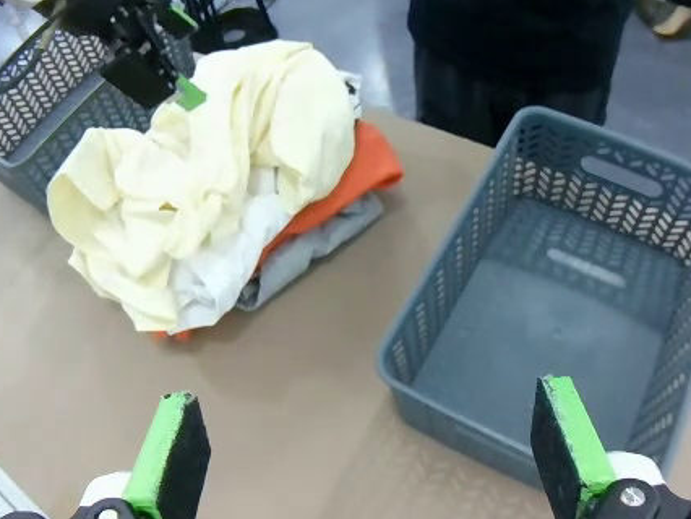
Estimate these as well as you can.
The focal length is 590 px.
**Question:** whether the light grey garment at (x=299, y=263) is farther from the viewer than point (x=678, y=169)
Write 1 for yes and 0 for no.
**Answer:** 1

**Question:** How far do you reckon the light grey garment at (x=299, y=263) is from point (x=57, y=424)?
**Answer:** 30.5 centimetres

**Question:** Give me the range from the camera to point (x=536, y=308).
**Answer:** 55.0 centimetres

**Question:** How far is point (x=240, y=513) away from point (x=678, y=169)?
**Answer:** 50.0 centimetres

